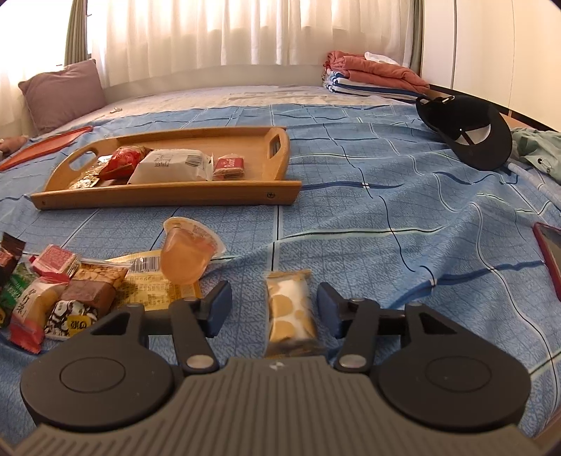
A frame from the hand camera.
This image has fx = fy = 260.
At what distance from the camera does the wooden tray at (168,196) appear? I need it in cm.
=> 25.8
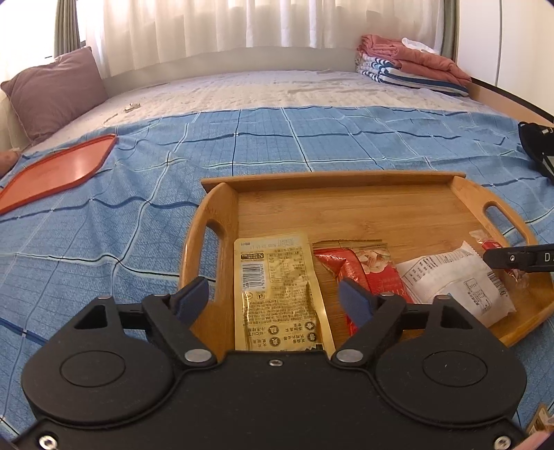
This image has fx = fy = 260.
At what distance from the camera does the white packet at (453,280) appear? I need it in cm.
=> 15.2
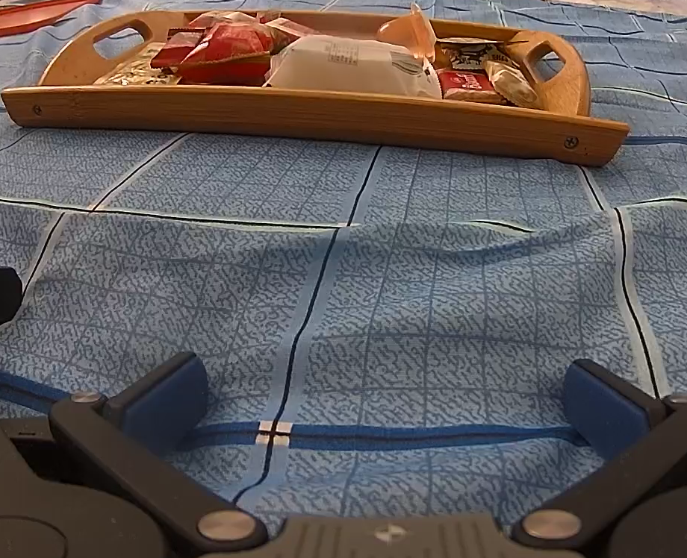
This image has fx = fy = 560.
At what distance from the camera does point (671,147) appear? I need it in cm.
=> 28.3
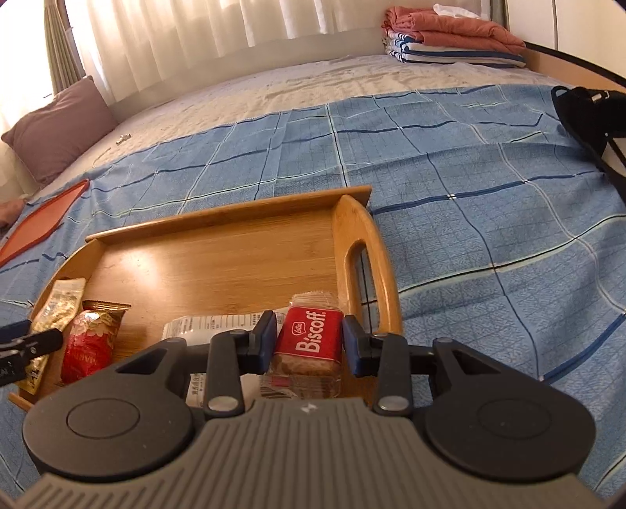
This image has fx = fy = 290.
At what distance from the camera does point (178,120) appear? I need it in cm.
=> 82.6
